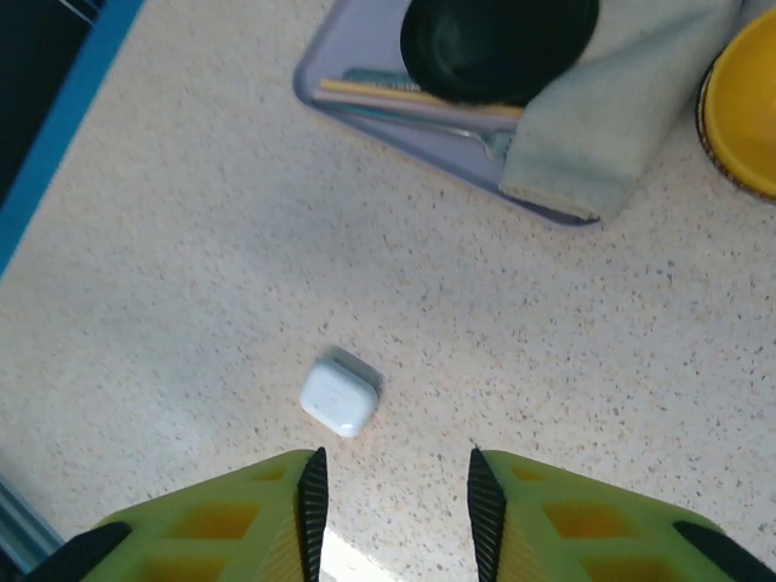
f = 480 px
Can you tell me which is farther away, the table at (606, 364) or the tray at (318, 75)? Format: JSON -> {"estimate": "tray"}
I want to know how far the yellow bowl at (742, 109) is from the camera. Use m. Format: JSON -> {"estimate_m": 0.273}
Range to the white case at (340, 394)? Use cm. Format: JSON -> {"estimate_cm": 35.3}
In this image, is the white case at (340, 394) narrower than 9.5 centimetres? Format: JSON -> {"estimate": true}
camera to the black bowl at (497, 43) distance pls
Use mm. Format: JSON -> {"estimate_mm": 369}
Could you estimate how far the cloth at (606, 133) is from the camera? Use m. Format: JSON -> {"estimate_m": 0.308}
